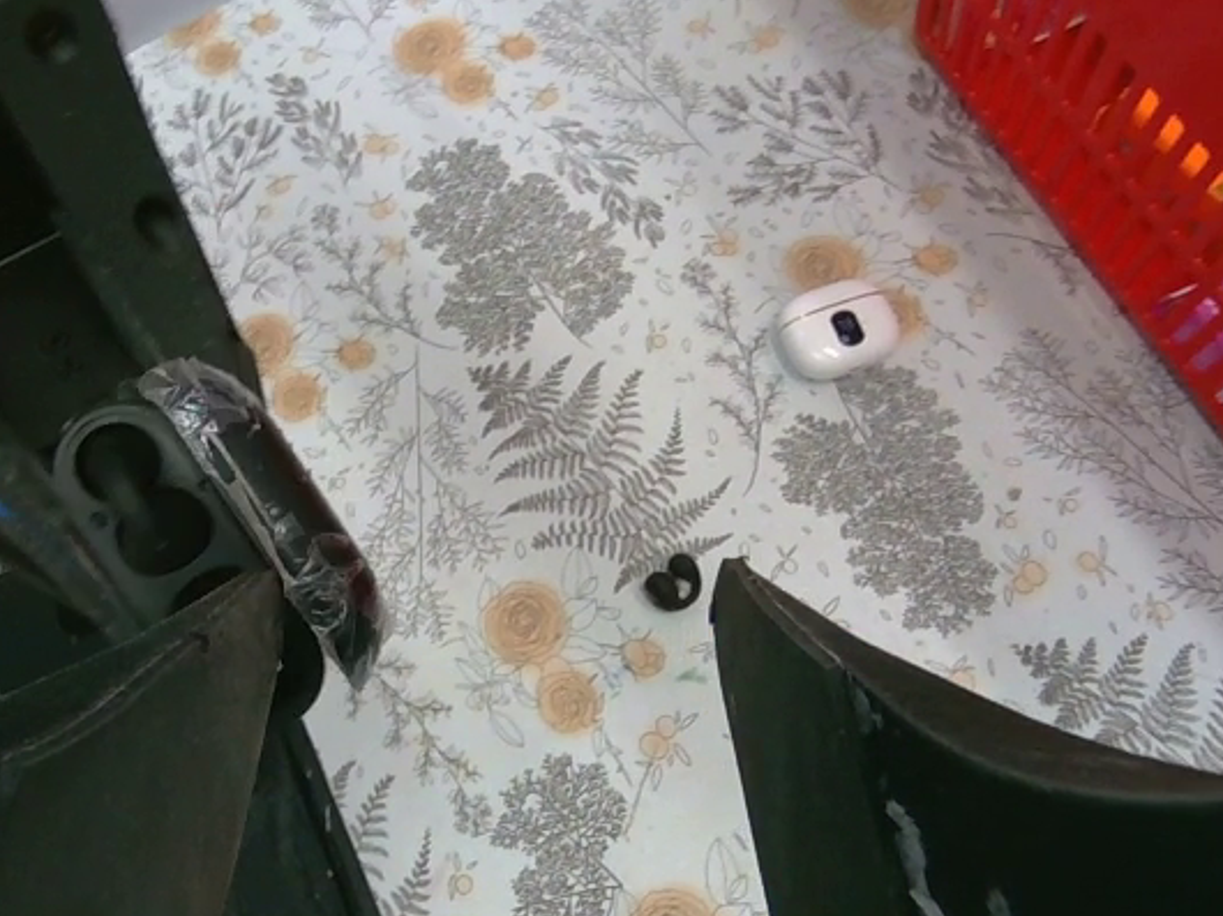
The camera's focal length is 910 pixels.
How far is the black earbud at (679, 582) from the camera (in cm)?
43.1
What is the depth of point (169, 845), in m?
0.099
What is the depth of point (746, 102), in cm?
50.8
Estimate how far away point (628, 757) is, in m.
0.398
